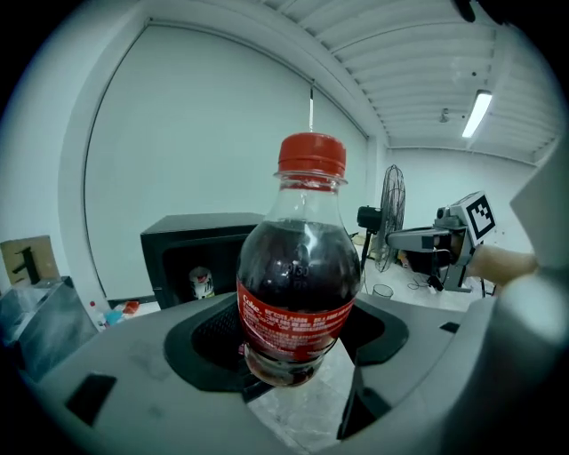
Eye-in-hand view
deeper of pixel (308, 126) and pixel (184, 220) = pixel (308, 126)
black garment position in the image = not visible
